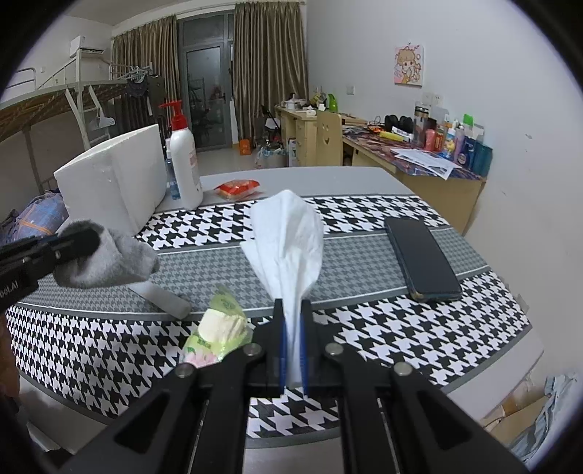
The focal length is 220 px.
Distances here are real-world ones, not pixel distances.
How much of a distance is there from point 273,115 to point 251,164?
3.447 ft

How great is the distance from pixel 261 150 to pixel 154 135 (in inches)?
90.91

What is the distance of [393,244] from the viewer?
0.287 m

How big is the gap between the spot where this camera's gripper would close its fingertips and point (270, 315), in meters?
0.092

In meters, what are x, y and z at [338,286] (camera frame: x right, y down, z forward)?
(0.052, 0.042, 0.243)

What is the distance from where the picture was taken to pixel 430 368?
15.8 cm

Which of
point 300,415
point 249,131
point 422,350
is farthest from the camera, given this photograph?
point 249,131

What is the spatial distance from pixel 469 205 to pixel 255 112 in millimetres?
3382

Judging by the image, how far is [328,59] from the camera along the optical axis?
2.016 meters

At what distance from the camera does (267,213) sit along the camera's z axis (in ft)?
0.469

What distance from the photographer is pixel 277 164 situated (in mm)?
2456

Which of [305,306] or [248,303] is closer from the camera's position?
[305,306]

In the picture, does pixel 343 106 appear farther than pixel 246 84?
No

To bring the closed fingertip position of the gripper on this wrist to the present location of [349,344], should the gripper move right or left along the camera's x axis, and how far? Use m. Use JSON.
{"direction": "right", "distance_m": 0.052}

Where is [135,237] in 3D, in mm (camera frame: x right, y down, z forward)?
(-270, -20, 317)

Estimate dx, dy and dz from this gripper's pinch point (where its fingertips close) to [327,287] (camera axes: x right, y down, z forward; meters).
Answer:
(0.038, 0.006, 0.113)

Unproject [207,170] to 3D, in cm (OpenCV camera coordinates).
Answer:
(-111.4, -104.3, 269.7)

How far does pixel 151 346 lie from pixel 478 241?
123.2 centimetres

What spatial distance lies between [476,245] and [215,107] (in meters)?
3.962

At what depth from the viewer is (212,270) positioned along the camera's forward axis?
26.0cm

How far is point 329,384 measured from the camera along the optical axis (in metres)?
0.066

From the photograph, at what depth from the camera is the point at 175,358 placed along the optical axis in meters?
0.169

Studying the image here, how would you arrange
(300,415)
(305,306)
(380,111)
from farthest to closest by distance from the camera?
(380,111), (300,415), (305,306)

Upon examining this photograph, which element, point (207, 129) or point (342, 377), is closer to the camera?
point (342, 377)

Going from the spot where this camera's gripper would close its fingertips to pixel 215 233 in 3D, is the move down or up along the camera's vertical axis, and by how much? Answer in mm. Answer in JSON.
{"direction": "up", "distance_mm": 60}

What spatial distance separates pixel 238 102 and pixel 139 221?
3.552 metres

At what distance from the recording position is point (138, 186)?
1.017ft
